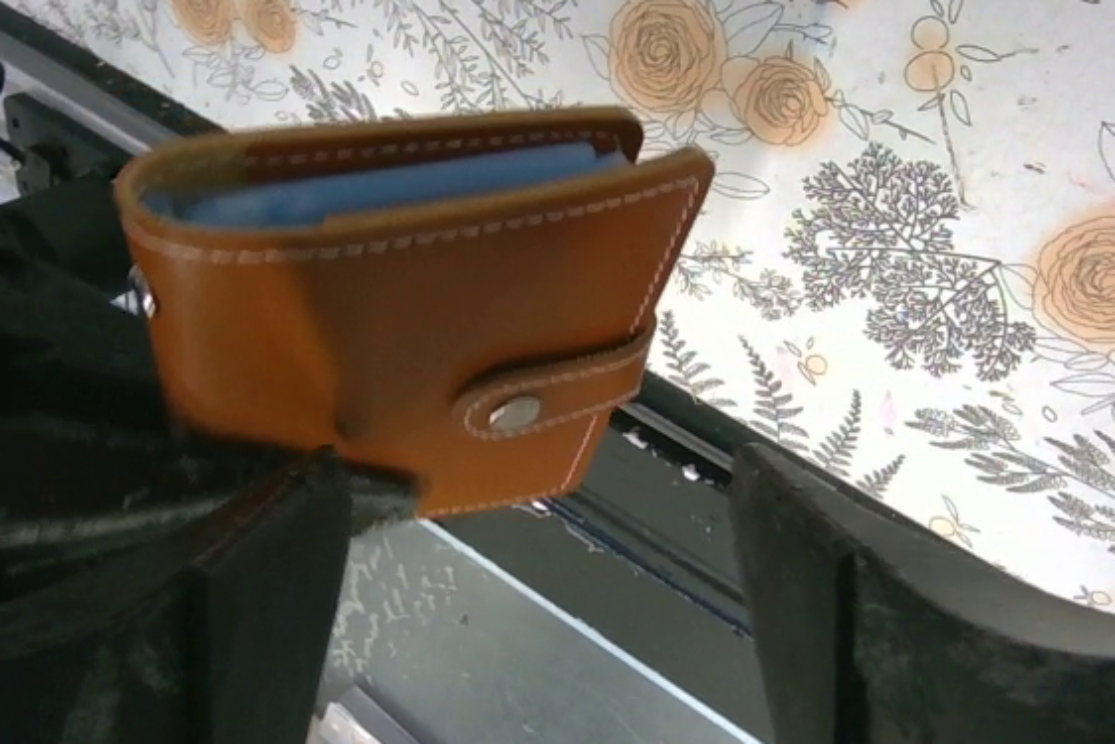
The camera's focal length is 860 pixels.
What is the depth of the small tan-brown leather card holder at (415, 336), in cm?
13.0
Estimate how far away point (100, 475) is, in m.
0.124
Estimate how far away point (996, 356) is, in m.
0.264
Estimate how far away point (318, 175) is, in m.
0.111
